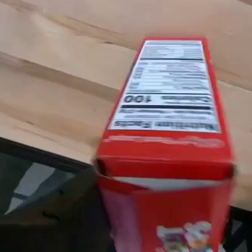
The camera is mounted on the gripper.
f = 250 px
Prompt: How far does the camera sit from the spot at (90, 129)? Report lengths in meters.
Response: About 0.239 meters

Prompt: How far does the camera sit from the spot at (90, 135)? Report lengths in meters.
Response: About 0.244 meters

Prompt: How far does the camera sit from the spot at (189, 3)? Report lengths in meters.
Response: About 0.152 meters

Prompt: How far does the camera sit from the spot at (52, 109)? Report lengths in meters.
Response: About 0.237 meters

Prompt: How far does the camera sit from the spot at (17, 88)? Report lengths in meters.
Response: About 0.233 meters

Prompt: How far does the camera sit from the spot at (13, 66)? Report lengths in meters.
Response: About 0.220 meters

